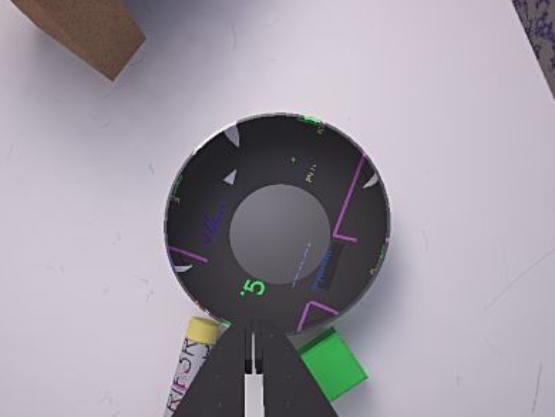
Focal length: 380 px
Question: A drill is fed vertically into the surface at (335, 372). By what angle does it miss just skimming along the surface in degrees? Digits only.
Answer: 90

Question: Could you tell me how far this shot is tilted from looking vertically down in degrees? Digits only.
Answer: 13

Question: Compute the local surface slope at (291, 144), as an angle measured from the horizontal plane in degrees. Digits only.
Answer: 60

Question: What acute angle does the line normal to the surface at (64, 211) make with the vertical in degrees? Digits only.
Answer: 0

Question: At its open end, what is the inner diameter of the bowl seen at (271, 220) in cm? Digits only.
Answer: 10.6

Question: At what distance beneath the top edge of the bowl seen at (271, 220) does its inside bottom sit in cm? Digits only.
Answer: 4.2

